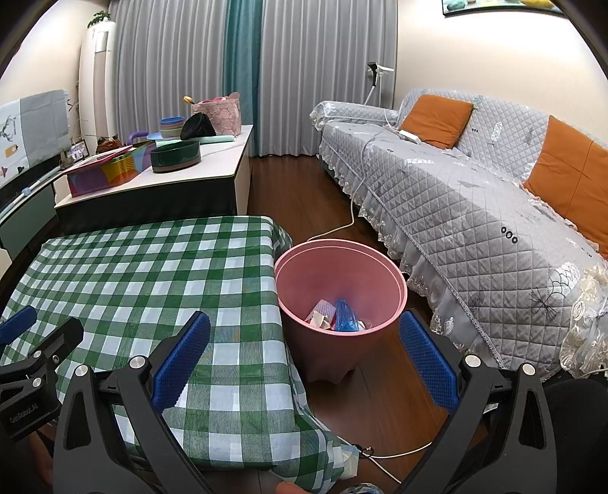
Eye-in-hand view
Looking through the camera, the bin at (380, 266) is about 474mm away.
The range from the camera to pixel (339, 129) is 1300mm.
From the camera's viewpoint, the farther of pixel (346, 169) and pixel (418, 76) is pixel (418, 76).
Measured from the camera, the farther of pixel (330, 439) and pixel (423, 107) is pixel (423, 107).
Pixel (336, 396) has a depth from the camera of 480mm.
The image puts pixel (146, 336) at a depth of 245mm.
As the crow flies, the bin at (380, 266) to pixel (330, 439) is 356mm.
